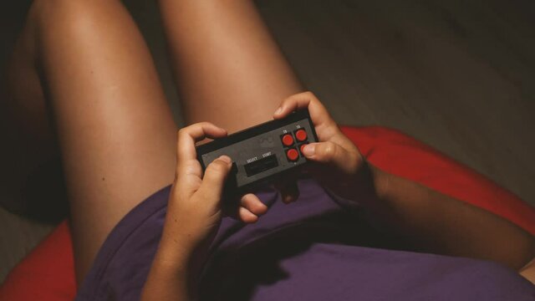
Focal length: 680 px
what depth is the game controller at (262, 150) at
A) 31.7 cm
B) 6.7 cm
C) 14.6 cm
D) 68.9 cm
D
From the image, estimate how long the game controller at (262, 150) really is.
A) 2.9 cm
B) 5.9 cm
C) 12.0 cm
C
